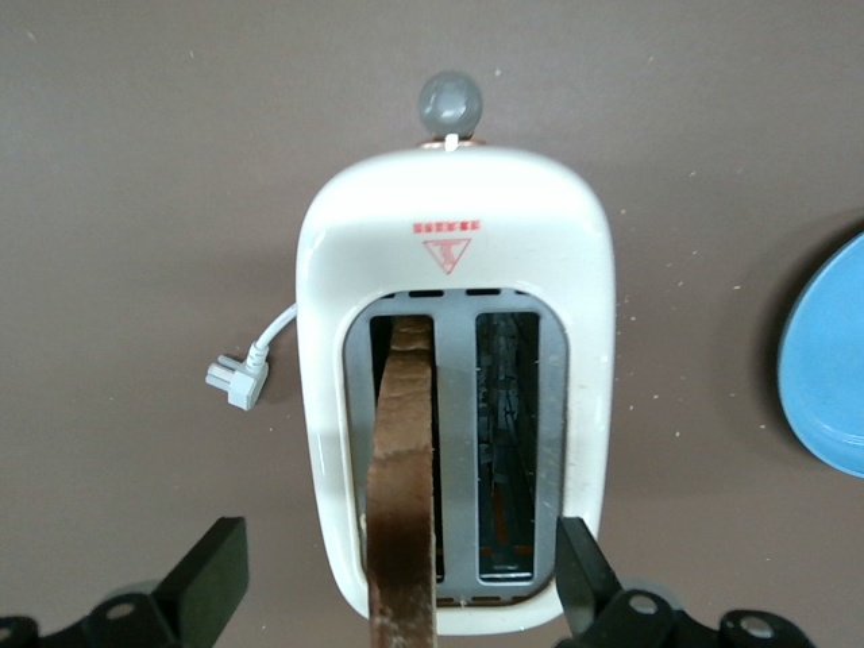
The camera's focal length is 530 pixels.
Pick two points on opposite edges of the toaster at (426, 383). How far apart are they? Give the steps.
True size ≈ 12.4 cm
Edges: (303, 383), (610, 383)
Size in the image = 610 - 303 = 307 px
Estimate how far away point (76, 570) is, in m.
0.44
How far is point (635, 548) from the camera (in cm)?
42.0
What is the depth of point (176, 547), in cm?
43.0
